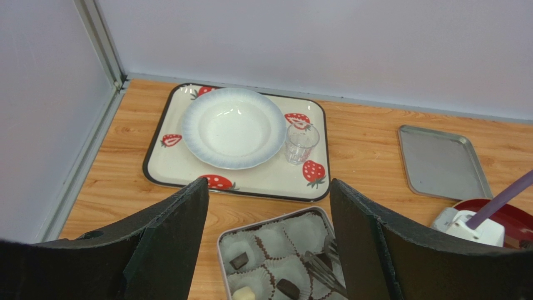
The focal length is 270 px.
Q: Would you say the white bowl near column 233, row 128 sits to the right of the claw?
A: No
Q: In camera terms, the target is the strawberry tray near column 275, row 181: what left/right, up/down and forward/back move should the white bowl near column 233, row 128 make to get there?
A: Right: 8.8 centimetres, then down: 10.8 centimetres, then back: 4.3 centimetres
